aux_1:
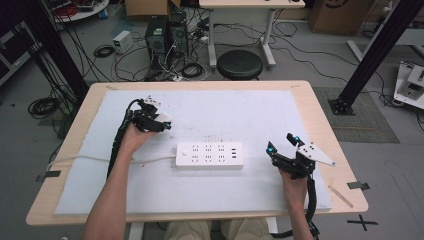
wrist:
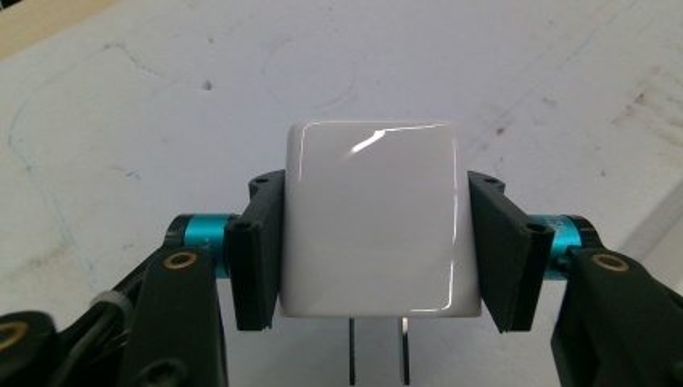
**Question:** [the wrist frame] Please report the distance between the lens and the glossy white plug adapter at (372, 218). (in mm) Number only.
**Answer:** 82

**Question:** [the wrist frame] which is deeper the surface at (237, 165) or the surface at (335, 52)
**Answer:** surface at (335, 52)

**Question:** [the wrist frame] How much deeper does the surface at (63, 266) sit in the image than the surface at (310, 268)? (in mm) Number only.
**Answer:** 64

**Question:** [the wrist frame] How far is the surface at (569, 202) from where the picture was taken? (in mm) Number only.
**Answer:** 153

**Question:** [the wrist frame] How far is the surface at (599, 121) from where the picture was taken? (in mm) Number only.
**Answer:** 168

